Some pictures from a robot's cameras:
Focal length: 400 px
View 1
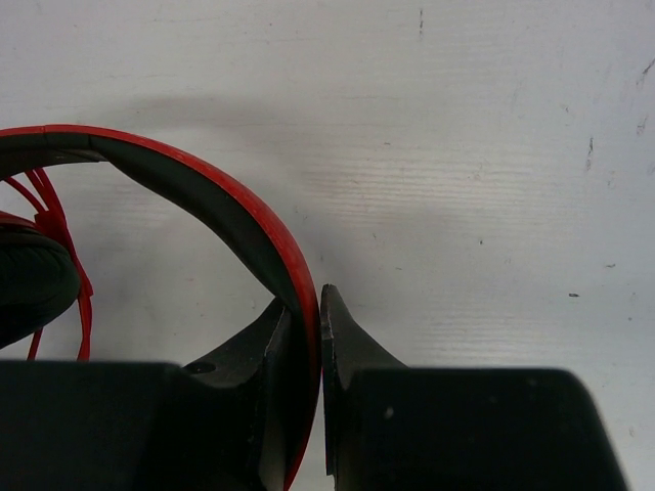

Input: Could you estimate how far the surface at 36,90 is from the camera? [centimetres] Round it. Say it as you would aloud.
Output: twenty-four centimetres
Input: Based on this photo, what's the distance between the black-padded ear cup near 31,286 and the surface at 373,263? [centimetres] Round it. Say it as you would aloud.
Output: fifteen centimetres
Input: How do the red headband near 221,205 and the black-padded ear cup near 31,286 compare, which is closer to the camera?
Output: the red headband
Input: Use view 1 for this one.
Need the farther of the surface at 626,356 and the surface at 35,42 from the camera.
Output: the surface at 35,42
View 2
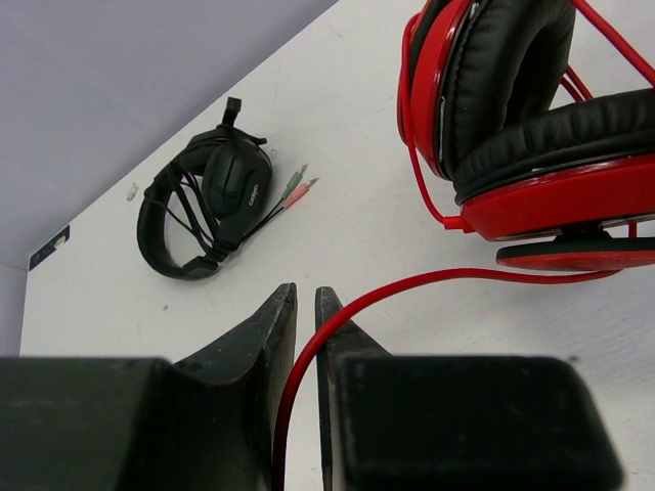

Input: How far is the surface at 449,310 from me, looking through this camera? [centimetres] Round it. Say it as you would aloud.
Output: thirty-one centimetres
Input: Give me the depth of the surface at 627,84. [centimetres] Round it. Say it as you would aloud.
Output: thirty-one centimetres
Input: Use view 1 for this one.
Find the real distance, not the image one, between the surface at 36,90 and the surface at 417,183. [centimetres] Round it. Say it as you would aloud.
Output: twenty-three centimetres
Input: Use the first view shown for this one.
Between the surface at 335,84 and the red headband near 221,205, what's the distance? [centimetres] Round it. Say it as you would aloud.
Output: twelve centimetres
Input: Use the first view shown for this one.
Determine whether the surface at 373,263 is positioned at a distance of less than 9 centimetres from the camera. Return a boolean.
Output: false
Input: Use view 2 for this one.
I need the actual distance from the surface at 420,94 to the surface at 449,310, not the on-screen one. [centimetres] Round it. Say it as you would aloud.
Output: nineteen centimetres
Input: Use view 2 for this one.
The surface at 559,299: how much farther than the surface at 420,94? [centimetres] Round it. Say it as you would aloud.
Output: eleven centimetres
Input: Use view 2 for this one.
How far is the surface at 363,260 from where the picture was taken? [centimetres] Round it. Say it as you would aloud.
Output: thirty-seven centimetres
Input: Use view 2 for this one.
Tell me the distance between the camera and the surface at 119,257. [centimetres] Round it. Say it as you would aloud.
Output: fifty-seven centimetres
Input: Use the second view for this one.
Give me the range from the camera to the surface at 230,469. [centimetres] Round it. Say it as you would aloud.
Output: six centimetres
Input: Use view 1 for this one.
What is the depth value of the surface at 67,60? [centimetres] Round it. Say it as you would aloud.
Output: twenty-three centimetres
